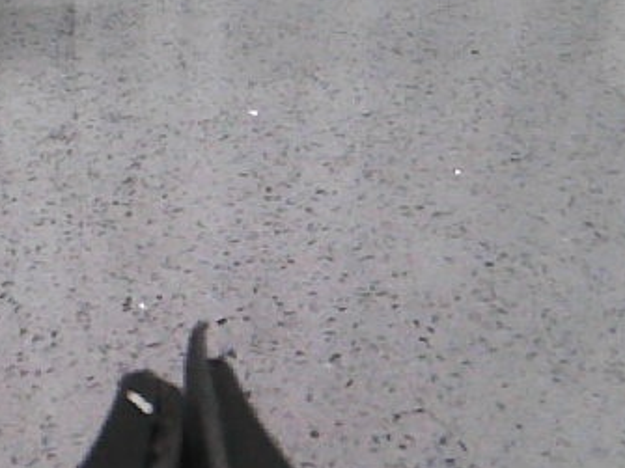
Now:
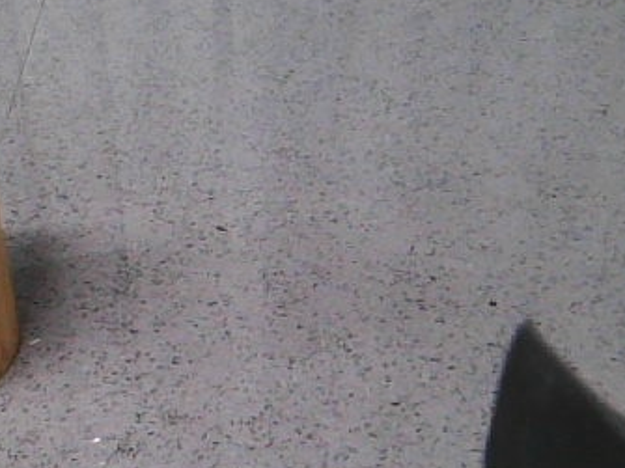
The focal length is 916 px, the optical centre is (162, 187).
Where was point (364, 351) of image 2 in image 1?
[333, 79]
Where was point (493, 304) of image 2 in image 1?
[475, 53]
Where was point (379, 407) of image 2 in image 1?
[348, 116]
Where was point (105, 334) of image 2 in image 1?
[45, 59]
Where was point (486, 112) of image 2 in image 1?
out of view
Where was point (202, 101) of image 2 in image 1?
out of view
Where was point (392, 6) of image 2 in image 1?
out of view
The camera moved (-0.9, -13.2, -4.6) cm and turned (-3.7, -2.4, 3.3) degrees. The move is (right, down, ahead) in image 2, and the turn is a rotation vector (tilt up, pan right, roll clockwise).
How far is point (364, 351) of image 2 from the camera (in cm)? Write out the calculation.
Same point in image 1: (333, 79)
Lens distortion: small
Without the rotation = (333, 79) rotated by (3.7, 2.4, -3.3) degrees = (367, 6)
Shift in y = 6 − 351 = -345 px
Pixels from centre = 6 − 187 = -181 px
Depth = (focal length × move down − pixels from centre × move ahead) ÷ shift = (916 × (-13.2) − (-181) × (-4.6)) ÷ (-345) = (-12091.2 − 832.6) ÷ (-345) = -12923.8 ÷ (-345) = 37.5 cm
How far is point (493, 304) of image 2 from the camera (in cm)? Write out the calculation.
Same point in image 1: (475, 53)
Lens distortion: small
Without the rotation = (475, 53) rotated by (3.7, 2.4, -3.3) degrees = (512, -30)
Shift in y = -30 − 304 = -334 px
Pixels from centre = -30 − 187 = -217 px
Depth = (focal length × move down − pixels from centre × move ahead) ÷ shift = (916 × (-13.2) − (-217) × (-4.6)) ÷ (-334) = (-12091.2 − 998.2) ÷ (-334) = -13089.4 ÷ (-334) = 39.2 cm
